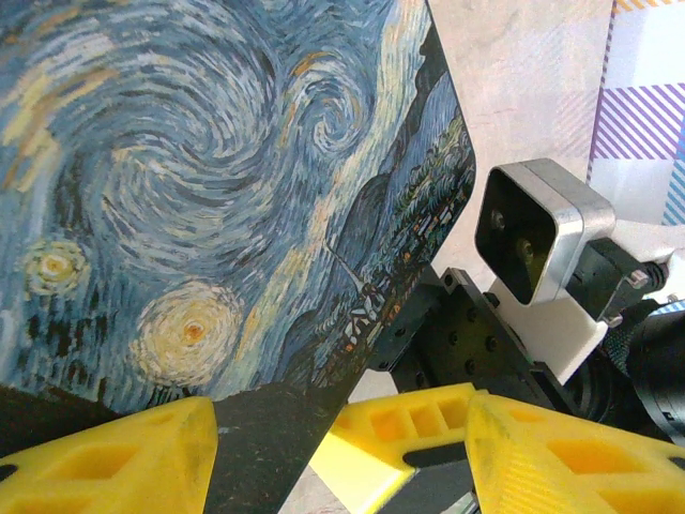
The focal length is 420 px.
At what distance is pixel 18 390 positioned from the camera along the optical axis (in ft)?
0.217

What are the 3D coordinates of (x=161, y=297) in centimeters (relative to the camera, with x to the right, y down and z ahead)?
(-3.4, 0.7, 8.0)

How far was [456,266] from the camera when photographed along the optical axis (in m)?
0.319

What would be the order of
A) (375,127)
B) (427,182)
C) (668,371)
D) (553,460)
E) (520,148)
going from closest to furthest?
1. (553,460)
2. (375,127)
3. (427,182)
4. (668,371)
5. (520,148)

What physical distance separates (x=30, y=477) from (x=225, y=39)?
7.8 cm

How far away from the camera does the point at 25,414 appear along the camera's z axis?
2.65 inches

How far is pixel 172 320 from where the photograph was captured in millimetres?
83

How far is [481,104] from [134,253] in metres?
0.286

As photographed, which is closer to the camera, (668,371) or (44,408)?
(44,408)

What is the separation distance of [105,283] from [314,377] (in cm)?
6.4

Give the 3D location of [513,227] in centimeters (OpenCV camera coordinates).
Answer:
(6.3, -1.1, 14.8)

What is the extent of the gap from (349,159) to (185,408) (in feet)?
0.229

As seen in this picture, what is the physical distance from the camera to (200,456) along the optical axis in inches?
3.31

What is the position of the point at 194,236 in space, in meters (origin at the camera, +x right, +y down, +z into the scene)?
(-0.028, -0.004, 0.082)

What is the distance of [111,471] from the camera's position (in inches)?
2.78

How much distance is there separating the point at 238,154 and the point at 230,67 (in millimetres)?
16

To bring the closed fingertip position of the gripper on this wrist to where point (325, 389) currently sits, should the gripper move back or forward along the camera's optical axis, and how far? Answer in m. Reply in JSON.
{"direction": "forward", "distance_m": 0.030}

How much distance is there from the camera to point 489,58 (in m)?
0.295

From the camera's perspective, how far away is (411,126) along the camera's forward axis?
12.5cm

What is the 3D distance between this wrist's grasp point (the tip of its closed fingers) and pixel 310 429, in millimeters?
33

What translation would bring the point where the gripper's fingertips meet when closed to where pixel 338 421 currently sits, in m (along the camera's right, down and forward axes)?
(0.000, 0.017, 0.041)

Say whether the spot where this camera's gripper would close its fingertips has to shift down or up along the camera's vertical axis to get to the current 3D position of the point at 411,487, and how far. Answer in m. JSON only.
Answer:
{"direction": "down", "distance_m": 0.034}

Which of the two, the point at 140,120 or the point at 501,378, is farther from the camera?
the point at 501,378

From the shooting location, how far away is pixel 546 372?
16.0 centimetres

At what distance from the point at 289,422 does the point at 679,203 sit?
0.600 meters

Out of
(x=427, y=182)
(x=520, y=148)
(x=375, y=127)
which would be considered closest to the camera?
(x=375, y=127)

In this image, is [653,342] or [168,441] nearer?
[168,441]
